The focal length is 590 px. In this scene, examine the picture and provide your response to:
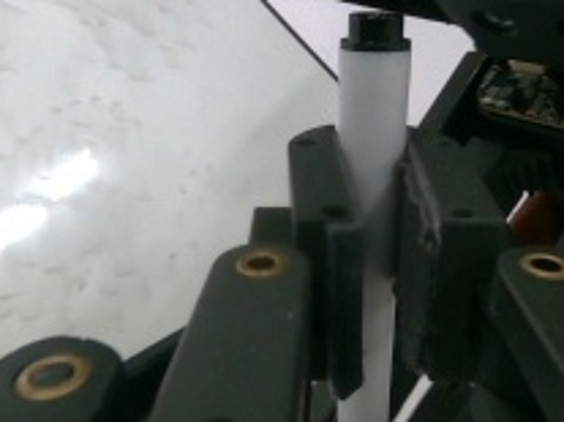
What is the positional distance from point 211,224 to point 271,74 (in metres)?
0.093

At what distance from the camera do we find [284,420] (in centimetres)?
5.7

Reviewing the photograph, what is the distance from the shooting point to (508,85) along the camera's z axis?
15.0 cm

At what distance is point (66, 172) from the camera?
22.3 centimetres

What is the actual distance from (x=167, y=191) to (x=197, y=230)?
0.063ft

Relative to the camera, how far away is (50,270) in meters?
0.207

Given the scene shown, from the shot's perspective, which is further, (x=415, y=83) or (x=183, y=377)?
(x=415, y=83)

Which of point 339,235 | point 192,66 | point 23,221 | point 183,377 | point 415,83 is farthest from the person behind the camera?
point 415,83

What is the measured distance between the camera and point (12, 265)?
0.201 m

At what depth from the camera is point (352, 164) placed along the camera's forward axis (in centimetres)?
10.6

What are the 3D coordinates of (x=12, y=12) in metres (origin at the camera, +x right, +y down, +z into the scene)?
(-0.102, -0.075, 0.235)

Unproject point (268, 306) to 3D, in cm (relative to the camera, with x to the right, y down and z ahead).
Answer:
(-0.2, 1.2, 7.4)

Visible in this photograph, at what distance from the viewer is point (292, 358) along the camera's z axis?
0.065m

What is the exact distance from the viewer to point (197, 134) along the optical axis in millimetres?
261

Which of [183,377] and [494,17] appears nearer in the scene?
[183,377]

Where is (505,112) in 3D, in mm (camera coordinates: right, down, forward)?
(56, -25, 145)

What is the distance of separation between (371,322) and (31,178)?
15.1 centimetres

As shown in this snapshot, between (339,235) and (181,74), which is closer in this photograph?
(339,235)

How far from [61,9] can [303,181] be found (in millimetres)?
192

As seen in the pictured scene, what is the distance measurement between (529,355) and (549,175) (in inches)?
3.60

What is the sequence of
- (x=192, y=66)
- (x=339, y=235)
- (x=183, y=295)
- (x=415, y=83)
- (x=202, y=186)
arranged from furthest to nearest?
(x=415, y=83)
(x=192, y=66)
(x=202, y=186)
(x=183, y=295)
(x=339, y=235)

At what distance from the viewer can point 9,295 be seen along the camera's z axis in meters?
0.197

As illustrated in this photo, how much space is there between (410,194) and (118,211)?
0.497 feet
